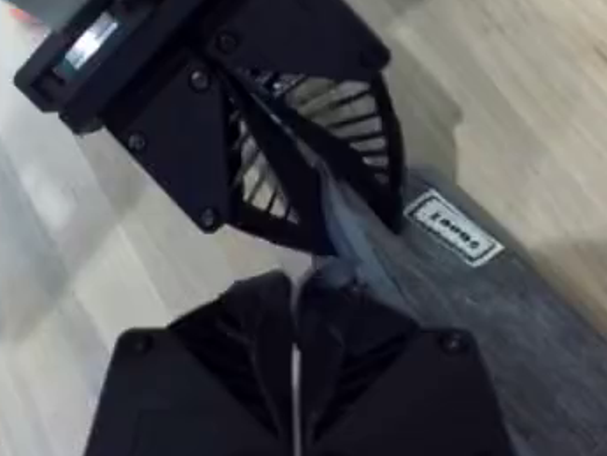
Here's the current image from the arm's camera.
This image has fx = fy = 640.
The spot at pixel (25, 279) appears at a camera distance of 37.7 centimetres.
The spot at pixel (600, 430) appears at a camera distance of 21.0 centimetres.
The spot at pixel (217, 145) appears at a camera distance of 21.3 centimetres.
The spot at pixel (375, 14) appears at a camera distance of 30.9 centimetres.
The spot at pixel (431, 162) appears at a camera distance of 29.5 centimetres.
